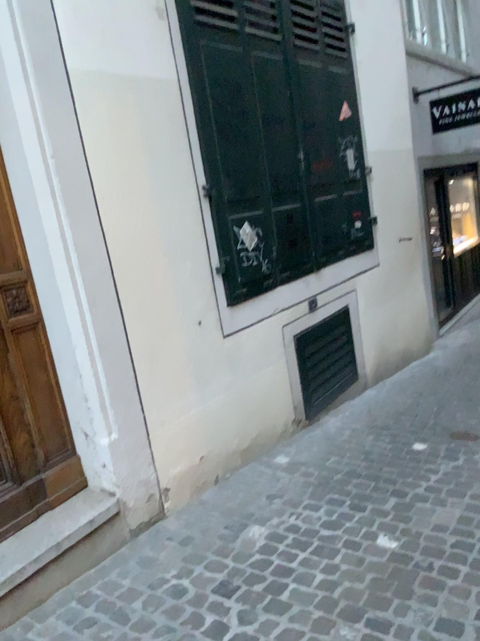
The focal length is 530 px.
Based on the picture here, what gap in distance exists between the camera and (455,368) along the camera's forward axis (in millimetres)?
4844

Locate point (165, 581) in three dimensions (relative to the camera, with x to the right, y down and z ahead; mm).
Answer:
(-298, 1078, 2135)

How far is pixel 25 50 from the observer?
2123 mm

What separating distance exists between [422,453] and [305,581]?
1414 millimetres

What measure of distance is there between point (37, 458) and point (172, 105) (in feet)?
6.08

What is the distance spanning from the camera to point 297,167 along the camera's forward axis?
369 cm

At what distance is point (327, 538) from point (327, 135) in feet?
9.70

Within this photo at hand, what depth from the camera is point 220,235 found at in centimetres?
303

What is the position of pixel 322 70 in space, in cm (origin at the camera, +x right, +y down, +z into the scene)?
(64, -187, 406)

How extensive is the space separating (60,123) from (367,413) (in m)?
2.91

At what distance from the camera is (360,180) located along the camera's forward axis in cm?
457

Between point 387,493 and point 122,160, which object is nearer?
point 122,160

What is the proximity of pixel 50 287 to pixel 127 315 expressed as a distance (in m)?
0.36

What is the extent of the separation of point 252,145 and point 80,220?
1407mm

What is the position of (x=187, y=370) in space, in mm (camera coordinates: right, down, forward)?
(-272, 302, 2801)

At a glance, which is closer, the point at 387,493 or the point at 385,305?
the point at 387,493

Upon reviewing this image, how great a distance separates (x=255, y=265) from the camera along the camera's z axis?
3299 millimetres

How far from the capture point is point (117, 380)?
2445 mm

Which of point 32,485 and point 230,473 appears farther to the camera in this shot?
point 230,473

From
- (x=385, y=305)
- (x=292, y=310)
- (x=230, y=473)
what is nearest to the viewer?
(x=230, y=473)

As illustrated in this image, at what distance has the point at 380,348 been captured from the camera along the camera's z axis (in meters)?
4.81

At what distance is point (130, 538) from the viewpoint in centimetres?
245

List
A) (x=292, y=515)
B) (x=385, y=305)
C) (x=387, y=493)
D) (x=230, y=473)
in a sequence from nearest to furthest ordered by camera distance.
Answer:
1. (x=292, y=515)
2. (x=387, y=493)
3. (x=230, y=473)
4. (x=385, y=305)
